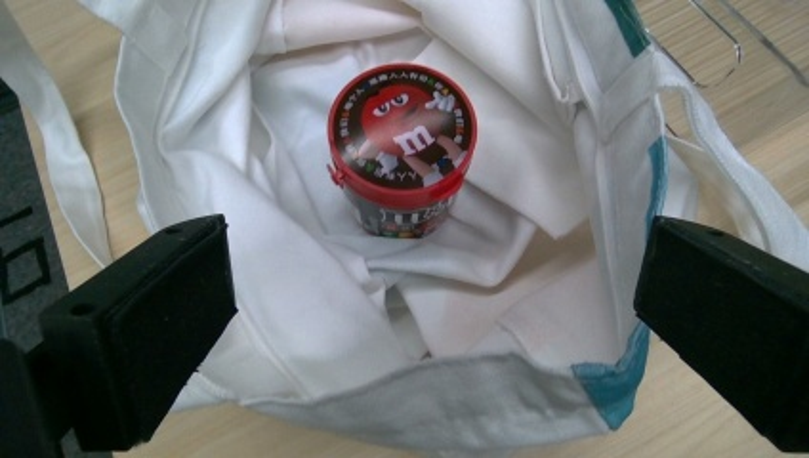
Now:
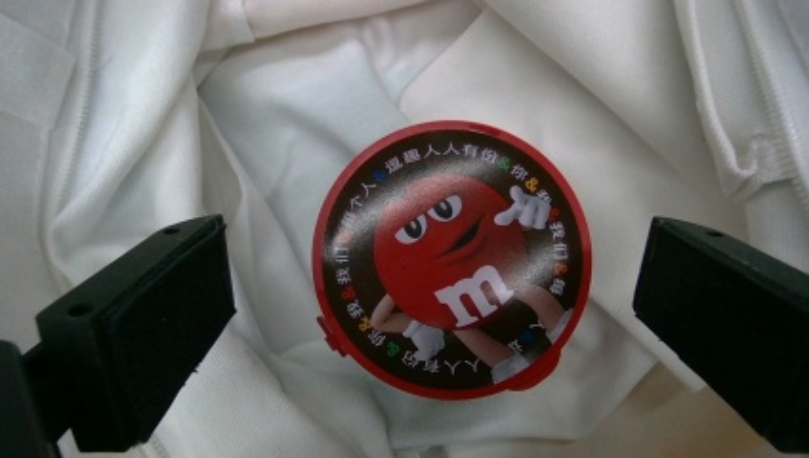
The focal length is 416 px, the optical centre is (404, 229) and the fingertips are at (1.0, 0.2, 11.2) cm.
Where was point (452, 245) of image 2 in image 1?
[403, 116]
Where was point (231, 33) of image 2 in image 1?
[273, 44]
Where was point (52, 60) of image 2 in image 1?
[177, 37]
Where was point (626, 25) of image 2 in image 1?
[511, 40]
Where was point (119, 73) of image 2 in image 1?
[208, 53]
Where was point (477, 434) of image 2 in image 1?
[422, 267]
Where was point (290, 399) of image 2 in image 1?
[304, 227]
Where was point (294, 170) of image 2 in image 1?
[305, 137]
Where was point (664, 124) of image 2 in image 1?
[536, 96]
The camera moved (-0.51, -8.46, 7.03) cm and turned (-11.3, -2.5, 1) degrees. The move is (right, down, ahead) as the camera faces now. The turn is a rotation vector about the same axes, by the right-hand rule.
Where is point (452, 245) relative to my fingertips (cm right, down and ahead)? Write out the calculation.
In image 1: (403, 116)
Lens distortion: small
Without the rotation = (403, 116) rotated by (11.3, 2.5, -1) degrees = (419, 21)
Shift in y = 21 - 245 = -224 px
Pixels from centre = 21 - 229 = -208 px
Depth = (focal length * move down - pixels from centre * move ahead) / shift = (416 * (-8.46) - (-208) * 7.03) / (-224) = (-3519.36 - (-1462.24)) / (-224) = -2057.12 / (-224) = 9.2 cm
Right of the camera = (x - centre x) * depth / focal length = (452 - 404) * 9.2 / 416 = 1.1 cm
Down from the camera = (y - centre y) * depth / focal length = (245 - 229) * 9.2 / 416 = 0.4 cm
From the fingertips = (right, down, depth) - fingertips = (1.1, 0.4, 9.2) - (1.0, 0.2, 11.2) = (0.1, 0.2, -2.0) cm
Between the fingers? yes
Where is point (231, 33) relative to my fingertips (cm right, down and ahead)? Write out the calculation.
In image 1: (273, 44)
Lens distortion: small
Without the rotation = (273, 44) rotated by (11.3, 2.5, -1) degrees = (274, -59)
Shift in y = -59 - 33 = -92 px
Pixels from centre = -59 - 229 = -288 px
Depth = (focal length * move down - pixels from centre * move ahead) / shift = (416 * (-8.46) - (-288) * 7.03) / (-92) = (-3519.36 - (-2024.64)) / (-92) = -1494.72 / (-92) = 16.2 cm
Right of the camera = (x - centre x) * depth / focal length = (231 - 404) * 16.2 / 416 = -6.7 cm
Down from the camera = (y - centre y) * depth / focal length = (33 - 229) * 16.2 / 416 = -7.6 cm
From the fingertips = (right, down, depth) - fingertips = (-6.7, -7.6, 16.2) - (1.0, 0.2, 11.2) = (-7.7, -7.8, 5.0) cm
Between the fingers? no
